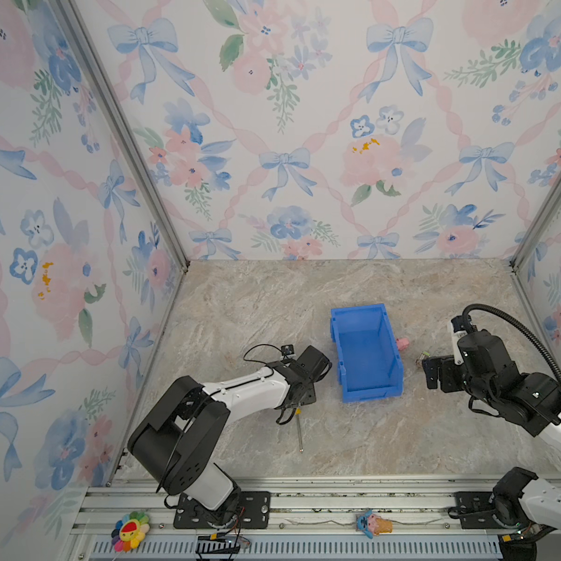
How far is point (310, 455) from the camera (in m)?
0.831
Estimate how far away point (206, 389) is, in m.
0.498
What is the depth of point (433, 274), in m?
1.195
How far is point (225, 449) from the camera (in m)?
0.840
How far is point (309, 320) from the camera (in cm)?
107.6
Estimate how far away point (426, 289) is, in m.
1.150
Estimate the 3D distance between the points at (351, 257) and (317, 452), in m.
0.664
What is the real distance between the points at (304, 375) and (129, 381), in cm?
54.8
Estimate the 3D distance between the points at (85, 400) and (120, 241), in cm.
39.9
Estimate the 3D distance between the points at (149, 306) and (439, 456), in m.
0.911
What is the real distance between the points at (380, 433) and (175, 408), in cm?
54.9
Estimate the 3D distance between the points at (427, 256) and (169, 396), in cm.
99.0
